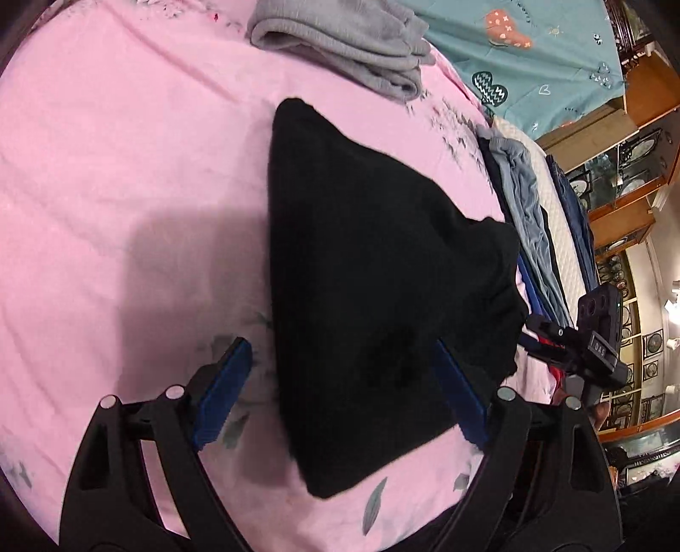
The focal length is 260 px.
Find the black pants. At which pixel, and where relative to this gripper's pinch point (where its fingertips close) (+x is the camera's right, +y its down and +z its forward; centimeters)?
[374,280], offset (1.9, -3.0, 0.9)

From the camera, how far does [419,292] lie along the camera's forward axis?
0.15 m

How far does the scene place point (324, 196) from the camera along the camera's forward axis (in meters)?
0.15

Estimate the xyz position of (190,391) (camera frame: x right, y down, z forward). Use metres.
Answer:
(-0.050, 0.040, 0.070)

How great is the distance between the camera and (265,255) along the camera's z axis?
0.459 feet

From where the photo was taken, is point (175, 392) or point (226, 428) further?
point (226, 428)

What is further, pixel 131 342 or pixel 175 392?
pixel 131 342

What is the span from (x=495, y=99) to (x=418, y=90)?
1.880 ft

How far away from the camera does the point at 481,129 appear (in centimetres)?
48.9

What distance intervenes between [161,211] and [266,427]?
122mm

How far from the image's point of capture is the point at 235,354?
0.307 feet

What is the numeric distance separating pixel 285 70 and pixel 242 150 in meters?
0.13

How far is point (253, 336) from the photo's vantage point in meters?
0.12

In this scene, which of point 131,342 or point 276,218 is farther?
point 276,218

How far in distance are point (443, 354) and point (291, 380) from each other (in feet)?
0.23

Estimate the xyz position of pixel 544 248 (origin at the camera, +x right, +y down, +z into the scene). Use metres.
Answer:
(0.489, -0.055, 0.485)

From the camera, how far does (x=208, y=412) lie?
6.5cm

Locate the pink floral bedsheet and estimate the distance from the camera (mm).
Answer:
[127, 178], 104 mm

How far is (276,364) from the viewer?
122 mm

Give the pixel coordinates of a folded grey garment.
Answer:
(344, 38)
